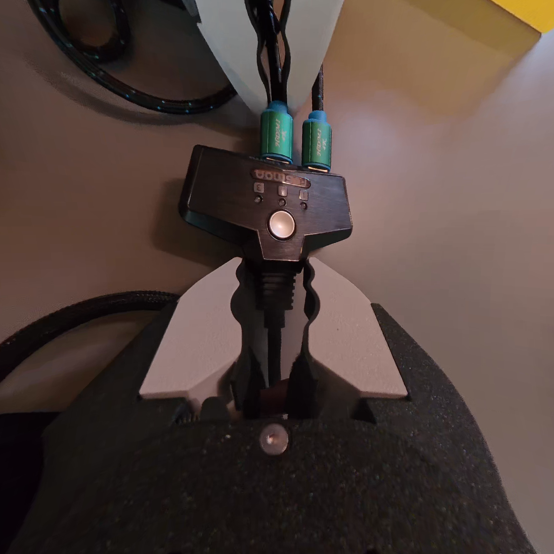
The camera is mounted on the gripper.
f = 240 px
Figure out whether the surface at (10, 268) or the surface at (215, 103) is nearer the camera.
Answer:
the surface at (10, 268)
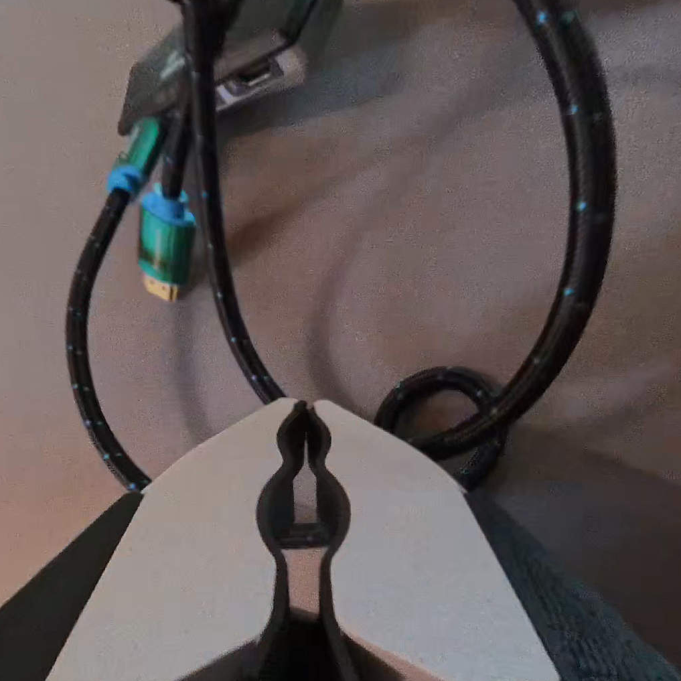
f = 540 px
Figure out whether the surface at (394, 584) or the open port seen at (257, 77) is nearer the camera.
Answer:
the surface at (394, 584)
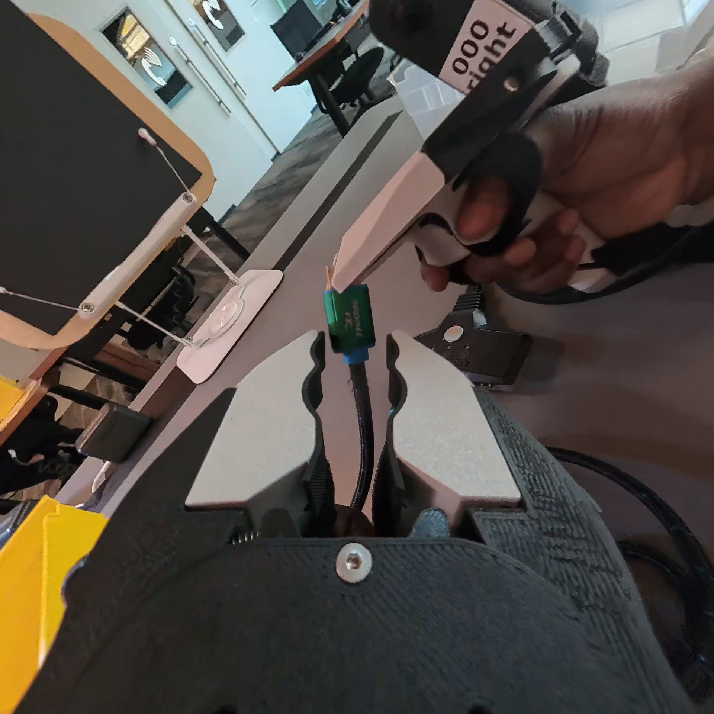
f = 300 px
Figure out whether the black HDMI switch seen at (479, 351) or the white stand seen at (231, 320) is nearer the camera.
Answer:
the black HDMI switch
